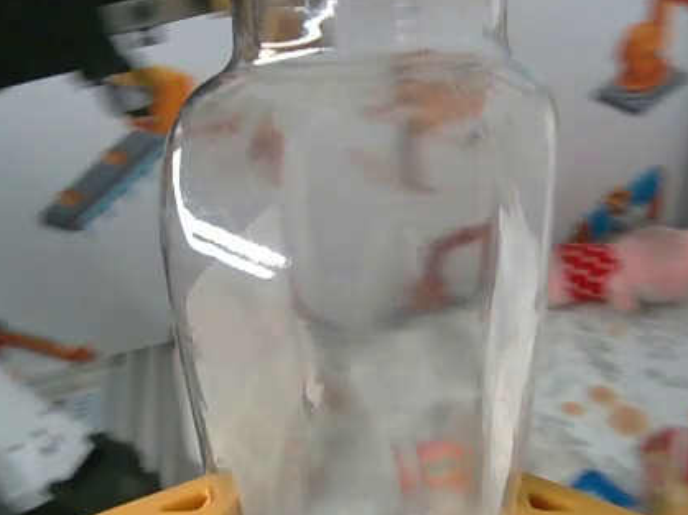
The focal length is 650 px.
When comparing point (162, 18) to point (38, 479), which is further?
point (38, 479)

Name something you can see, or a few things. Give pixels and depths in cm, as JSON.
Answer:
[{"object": "bottle", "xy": [364, 287], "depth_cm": 7.1}]

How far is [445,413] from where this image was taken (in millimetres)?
73

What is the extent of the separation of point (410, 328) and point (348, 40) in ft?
0.110

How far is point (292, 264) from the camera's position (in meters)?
0.072

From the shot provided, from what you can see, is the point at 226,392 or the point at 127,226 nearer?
the point at 226,392

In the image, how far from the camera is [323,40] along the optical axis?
0.075 metres

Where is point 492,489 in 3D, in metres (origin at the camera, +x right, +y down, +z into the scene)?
(0.018, 0.028, 0.076)

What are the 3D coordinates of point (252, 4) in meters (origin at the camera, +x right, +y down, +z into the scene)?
(-0.011, -0.030, 0.077)

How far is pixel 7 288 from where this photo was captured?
2.492 ft

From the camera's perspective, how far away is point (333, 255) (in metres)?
0.071

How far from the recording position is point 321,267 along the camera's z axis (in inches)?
2.82

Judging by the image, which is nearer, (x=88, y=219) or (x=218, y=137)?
(x=218, y=137)

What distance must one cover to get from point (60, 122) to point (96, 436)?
334 millimetres

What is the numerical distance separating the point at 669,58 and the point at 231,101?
0.837 m

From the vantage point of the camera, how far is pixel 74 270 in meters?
0.765

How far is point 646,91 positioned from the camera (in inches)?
31.22

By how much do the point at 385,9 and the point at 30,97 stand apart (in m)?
0.673
